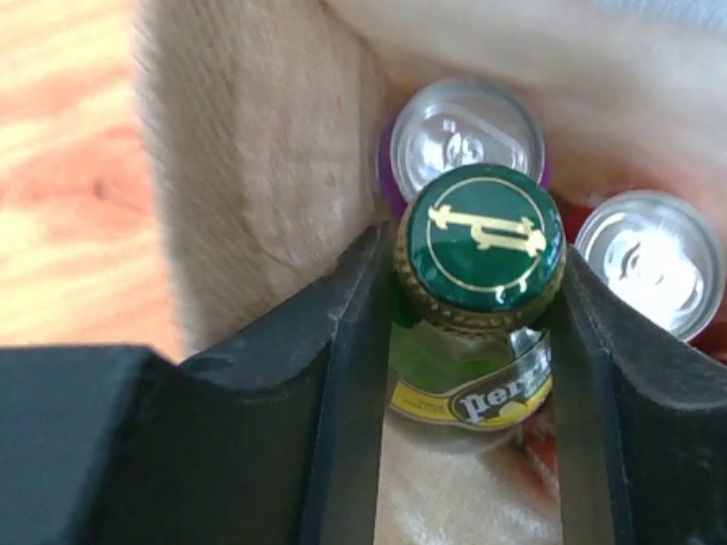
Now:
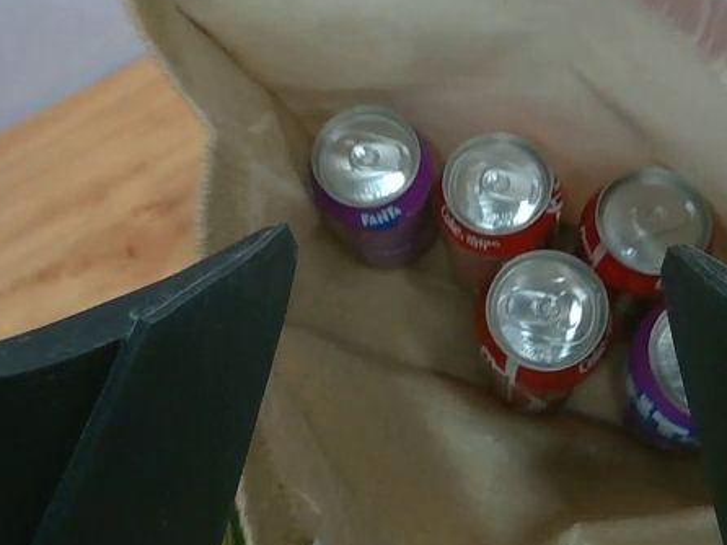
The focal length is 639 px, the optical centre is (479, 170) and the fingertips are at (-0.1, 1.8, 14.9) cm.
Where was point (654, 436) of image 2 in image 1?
out of view
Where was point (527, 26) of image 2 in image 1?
out of view
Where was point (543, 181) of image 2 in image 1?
[711, 286]
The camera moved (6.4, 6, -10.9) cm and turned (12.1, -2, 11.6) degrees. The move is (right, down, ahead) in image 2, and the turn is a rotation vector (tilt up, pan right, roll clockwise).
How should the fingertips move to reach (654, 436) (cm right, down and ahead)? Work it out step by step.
Same point in image 1: out of view, so can't triangulate
Depth ≈ 29.4 cm
Right of the camera = (x − centre x) × depth / focal length = (654 − 479) × 29.4 / 639 = 8.1 cm
Down from the camera = (y − centre y) × depth / focal length = (436 − 170) × 29.4 / 639 = 12.2 cm
Offset = (right, down, depth) − fingertips = (8.1, 12.2, 29.4) − (-0.1, 1.8, 14.9) = (8.2, 10.4, 14.5) cm
Between the fingers? no
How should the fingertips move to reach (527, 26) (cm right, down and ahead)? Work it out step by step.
Same point in image 1: out of view, so can't triangulate
Depth ≈ 25.0 cm
Right of the camera = (x − centre x) × depth / focal length = (527 − 479) × 25.0 / 639 = 1.9 cm
Down from the camera = (y − centre y) × depth / focal length = (26 − 170) × 25.0 / 639 = -5.6 cm
Offset = (right, down, depth) − fingertips = (1.9, -5.6, 25.0) − (-0.1, 1.8, 14.9) = (2.0, -7.4, 10.1) cm
Between the fingers? no
